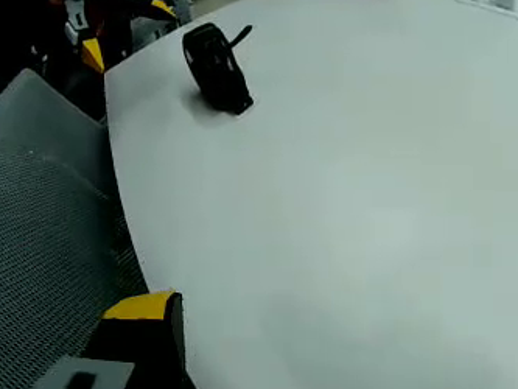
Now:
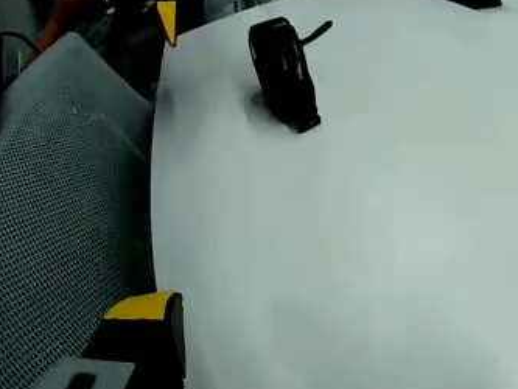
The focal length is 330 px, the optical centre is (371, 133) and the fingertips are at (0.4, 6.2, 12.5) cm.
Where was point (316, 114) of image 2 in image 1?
[248, 97]
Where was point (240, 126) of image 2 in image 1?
[186, 122]
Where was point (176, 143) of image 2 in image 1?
[133, 150]
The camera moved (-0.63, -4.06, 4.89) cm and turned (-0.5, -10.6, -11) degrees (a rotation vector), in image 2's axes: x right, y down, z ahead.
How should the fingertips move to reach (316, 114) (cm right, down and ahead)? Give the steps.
Match in image 1: (248, 97)
Lens distortion: too large to triangulate
Depth by eye ≈ 30.1 cm
Right of the camera = (x − centre x) × depth / focal length = (316 − 371) × 30.1 / 330 = -5.0 cm
Down from the camera = (y − centre y) × depth / focal length = (114 − 133) × 30.1 / 330 = -1.7 cm
From the fingertips = (right, down, depth) − fingertips = (-5.0, -1.7, 30.1) − (0.4, 6.2, 12.5) = (-5.4, -7.9, 17.6) cm
Between the fingers? no
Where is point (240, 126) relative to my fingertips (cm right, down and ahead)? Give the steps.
Match in image 1: (186, 122)
Lens distortion: too large to triangulate
Depth by eye ≈ 29.8 cm
Right of the camera ≈ -12.5 cm
Down from the camera ≈ -0.6 cm
From the fingertips = (right, down, depth) − fingertips = (-12.5, -0.6, 29.8) − (0.4, 6.2, 12.5) = (-12.9, -6.8, 17.3) cm
Between the fingers? no
